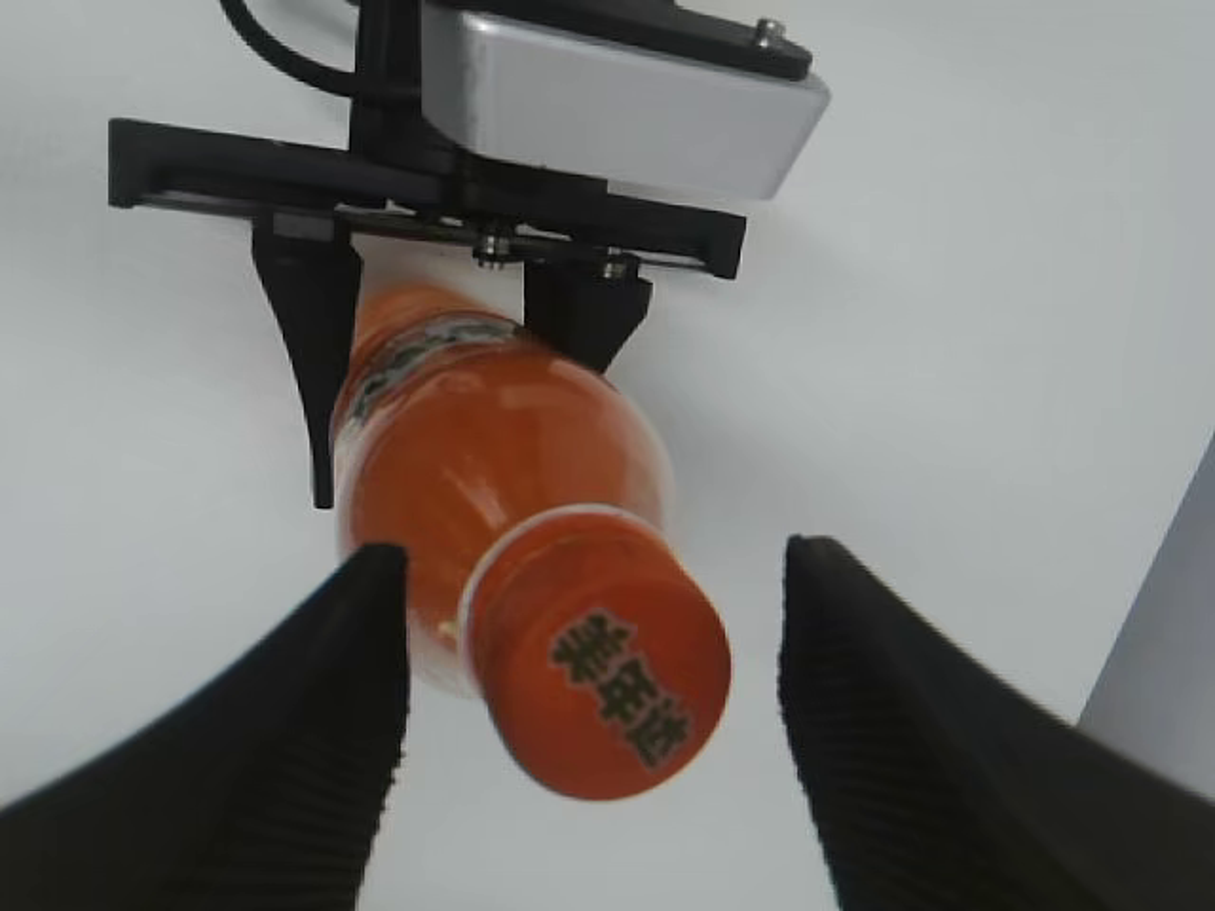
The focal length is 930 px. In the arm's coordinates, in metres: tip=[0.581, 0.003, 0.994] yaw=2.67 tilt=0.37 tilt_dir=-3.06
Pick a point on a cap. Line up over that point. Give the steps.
Cap: at (612, 680)
Going straight down, the gripper lands at: (603, 615)
Offset right in the picture: about -0.004 m
Offset up in the picture: about -0.001 m
Picture right, in the arm's axes = (cos(yaw), sin(yaw)) = (cos(2.67), sin(2.67)) = (-0.891, 0.454)
Picture up, in the arm's axes = (-sin(yaw), cos(yaw)) = (-0.454, -0.891)
Move = offset right * picture right + offset up * picture up = -0.004 * (-0.891, 0.454) + (-0.001) * (-0.454, -0.891) = (0.004, -0.001) m
Goal = tip + move = (0.581, 0.003) + (0.004, -0.001) = (0.585, 0.002) m
Distance to move = sqrt(0.004^2 + (-0.001)^2) = 0.004 m
Lined up already (within 0.02 m)? 0.004 < 0.02, so yes
